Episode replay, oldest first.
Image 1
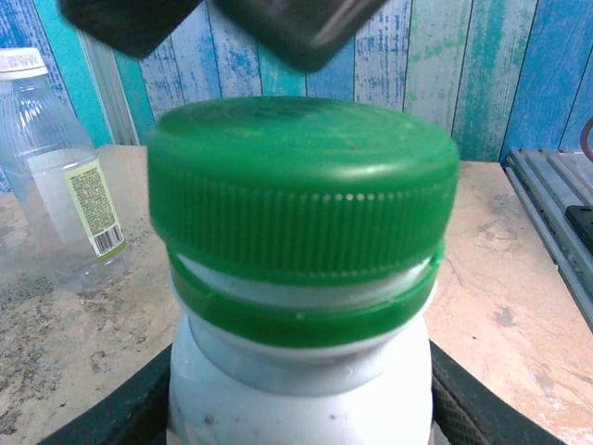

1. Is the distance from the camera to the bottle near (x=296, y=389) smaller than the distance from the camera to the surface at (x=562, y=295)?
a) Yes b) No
a
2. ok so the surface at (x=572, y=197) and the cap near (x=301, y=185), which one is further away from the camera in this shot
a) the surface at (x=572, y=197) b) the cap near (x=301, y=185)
a
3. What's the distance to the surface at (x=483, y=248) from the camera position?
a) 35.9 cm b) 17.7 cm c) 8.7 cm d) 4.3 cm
a
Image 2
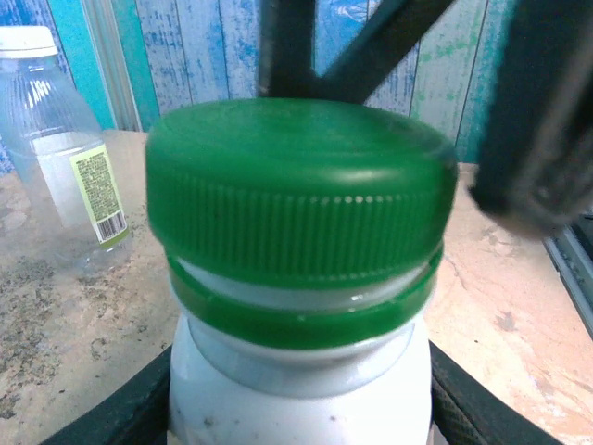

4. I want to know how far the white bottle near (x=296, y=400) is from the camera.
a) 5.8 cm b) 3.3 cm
a
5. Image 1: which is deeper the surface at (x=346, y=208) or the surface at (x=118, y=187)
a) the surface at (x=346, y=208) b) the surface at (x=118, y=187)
b
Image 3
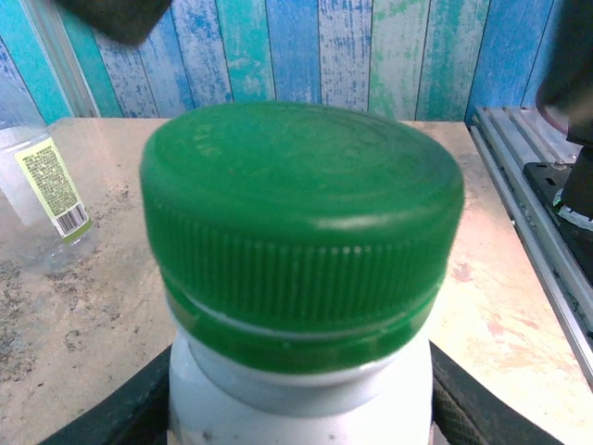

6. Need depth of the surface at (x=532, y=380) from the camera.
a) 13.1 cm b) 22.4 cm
b
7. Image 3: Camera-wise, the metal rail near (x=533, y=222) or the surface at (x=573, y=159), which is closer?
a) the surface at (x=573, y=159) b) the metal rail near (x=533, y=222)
b
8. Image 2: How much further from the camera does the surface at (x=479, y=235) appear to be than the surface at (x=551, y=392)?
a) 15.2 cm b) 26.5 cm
a
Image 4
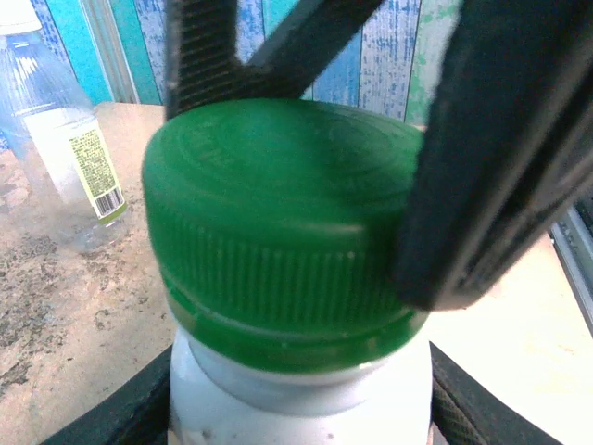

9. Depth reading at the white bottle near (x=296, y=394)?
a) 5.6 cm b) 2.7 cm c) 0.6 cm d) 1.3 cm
a
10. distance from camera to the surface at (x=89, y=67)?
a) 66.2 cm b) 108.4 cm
a
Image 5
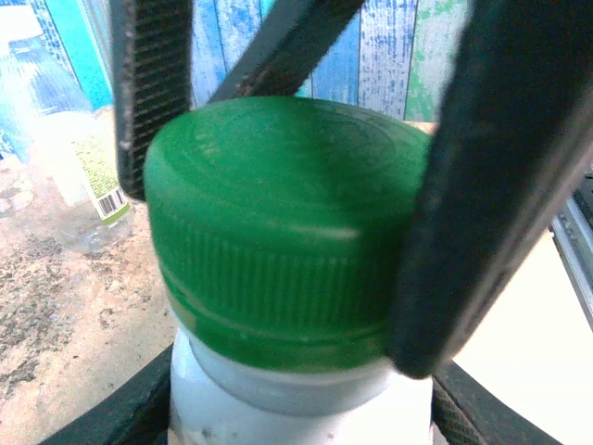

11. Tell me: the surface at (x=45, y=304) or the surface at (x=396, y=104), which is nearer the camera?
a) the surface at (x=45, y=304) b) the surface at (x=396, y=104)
a
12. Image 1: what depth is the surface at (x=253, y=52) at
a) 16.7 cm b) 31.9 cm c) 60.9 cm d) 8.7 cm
c
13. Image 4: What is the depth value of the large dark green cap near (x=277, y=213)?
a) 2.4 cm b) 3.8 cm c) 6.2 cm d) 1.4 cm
b
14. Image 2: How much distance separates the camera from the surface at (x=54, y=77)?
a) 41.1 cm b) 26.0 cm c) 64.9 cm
b
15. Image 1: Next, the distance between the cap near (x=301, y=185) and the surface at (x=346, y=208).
0.6 cm
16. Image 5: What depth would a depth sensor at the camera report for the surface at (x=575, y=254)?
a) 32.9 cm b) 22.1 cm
a
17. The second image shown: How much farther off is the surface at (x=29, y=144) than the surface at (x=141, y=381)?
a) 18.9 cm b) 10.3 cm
a
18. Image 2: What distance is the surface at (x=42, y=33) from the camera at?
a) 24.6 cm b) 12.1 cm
a
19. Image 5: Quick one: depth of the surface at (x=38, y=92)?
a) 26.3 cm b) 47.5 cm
a
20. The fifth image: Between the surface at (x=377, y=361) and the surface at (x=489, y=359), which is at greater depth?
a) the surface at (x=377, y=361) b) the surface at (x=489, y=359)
b
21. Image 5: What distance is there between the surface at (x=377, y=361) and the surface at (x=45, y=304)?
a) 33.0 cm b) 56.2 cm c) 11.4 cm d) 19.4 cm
a
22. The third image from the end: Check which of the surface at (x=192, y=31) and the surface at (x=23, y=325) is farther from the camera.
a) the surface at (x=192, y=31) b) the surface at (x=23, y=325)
a
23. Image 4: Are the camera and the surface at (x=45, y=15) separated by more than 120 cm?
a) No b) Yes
a
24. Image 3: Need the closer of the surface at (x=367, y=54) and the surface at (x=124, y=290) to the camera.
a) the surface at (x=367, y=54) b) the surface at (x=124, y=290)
b
